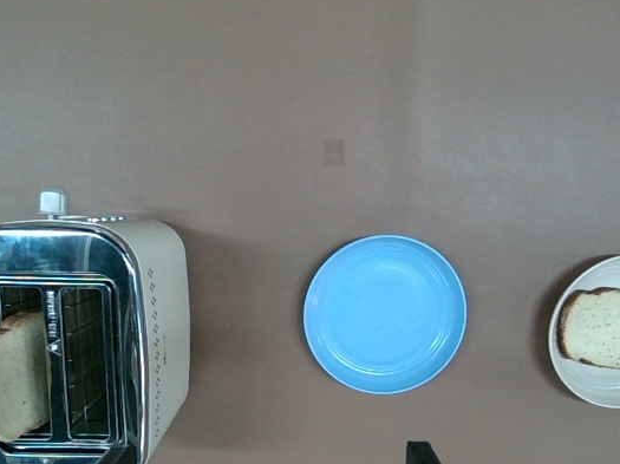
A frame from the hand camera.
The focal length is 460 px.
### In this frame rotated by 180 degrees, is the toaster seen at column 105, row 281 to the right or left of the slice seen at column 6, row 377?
left

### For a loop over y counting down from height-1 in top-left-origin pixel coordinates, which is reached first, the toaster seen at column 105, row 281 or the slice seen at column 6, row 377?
the slice

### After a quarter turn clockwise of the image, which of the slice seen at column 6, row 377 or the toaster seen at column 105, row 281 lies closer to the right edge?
the toaster

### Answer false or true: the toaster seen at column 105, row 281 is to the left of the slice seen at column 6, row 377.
false

